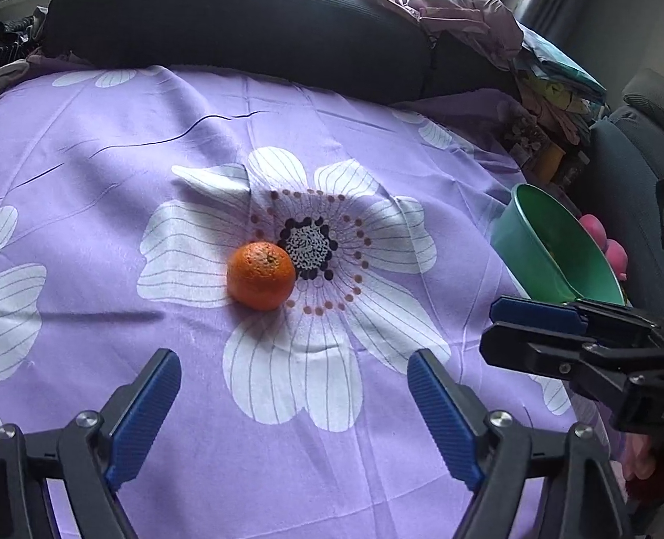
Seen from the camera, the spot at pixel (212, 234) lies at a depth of 20.1 cm.
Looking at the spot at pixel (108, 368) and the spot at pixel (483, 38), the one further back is the spot at pixel (483, 38).
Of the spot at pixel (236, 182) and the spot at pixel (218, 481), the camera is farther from the spot at pixel (236, 182).
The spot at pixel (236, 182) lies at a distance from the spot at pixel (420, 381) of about 19.6 cm.
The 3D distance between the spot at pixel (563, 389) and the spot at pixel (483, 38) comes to 69.1 cm.
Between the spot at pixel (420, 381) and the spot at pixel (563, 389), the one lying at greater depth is the spot at pixel (563, 389).
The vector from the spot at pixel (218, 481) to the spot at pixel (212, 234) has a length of 15.0 cm.
